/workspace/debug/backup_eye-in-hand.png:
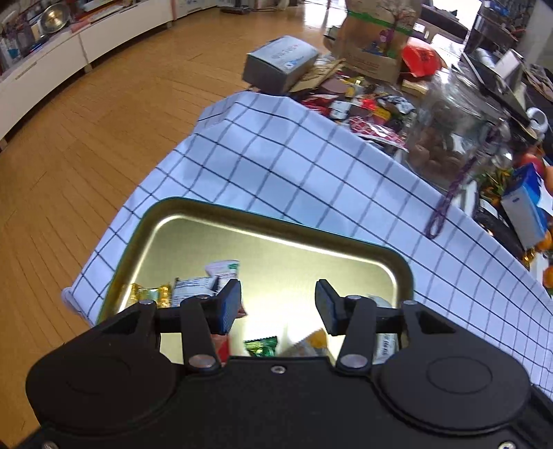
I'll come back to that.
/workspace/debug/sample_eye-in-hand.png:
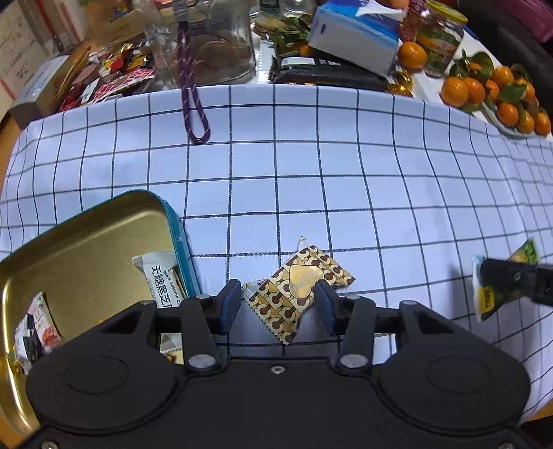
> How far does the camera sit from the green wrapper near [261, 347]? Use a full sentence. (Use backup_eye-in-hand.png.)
The distance between the camera and the green wrapper near [261, 347] comes out to 0.238 m.
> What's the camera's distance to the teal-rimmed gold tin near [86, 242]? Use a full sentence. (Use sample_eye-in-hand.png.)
The camera is separated from the teal-rimmed gold tin near [86, 242] by 0.208 m.
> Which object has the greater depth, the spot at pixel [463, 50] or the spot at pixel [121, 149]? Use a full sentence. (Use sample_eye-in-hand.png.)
Comparing the spot at pixel [121, 149] and the spot at pixel [463, 50], the more distant object is the spot at pixel [463, 50].
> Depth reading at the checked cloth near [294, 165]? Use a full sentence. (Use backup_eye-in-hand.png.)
From where the picture was taken, the checked cloth near [294, 165] is about 0.300 m away.
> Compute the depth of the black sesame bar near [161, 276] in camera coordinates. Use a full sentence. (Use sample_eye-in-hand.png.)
The black sesame bar near [161, 276] lies at roughly 0.174 m from the camera.
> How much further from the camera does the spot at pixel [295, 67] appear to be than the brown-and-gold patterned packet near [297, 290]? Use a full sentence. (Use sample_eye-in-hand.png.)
The depth offset of the spot at pixel [295, 67] relative to the brown-and-gold patterned packet near [297, 290] is 0.083 m.
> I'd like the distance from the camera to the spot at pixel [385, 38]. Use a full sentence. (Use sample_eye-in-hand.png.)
The spot at pixel [385, 38] sits 0.211 m from the camera.
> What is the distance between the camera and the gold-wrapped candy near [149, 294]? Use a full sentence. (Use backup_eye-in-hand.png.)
The gold-wrapped candy near [149, 294] lies at roughly 0.238 m from the camera.
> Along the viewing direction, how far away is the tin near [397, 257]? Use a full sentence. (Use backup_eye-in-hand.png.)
The tin near [397, 257] appears at a camera distance of 0.264 m.
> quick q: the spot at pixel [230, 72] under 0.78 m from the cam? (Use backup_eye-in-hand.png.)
nope
